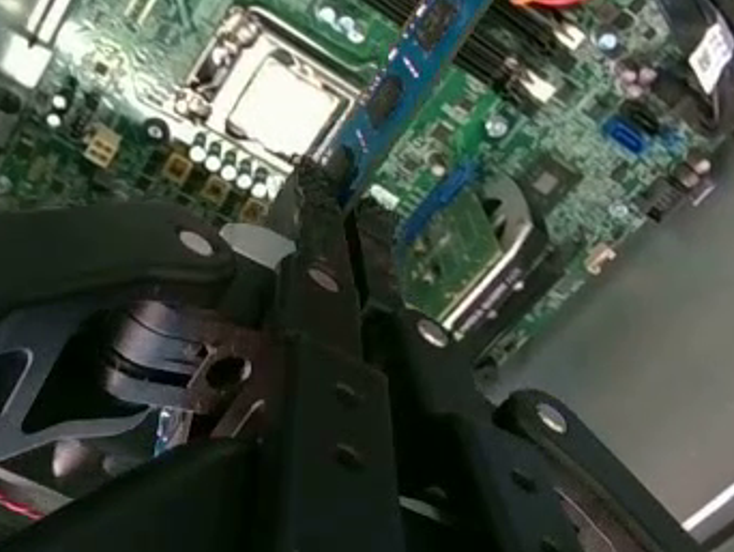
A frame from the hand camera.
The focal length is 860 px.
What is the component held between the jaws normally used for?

Temporarily storing a computer's working data.

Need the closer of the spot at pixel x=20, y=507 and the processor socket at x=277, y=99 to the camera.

The spot at pixel x=20, y=507

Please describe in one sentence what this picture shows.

A black robotic gripper holds a blue memory module above a green computer motherboard, with a grey surface visible to the right.

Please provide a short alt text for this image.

Black gripper holding a blue circuit stick over a green motherboard.

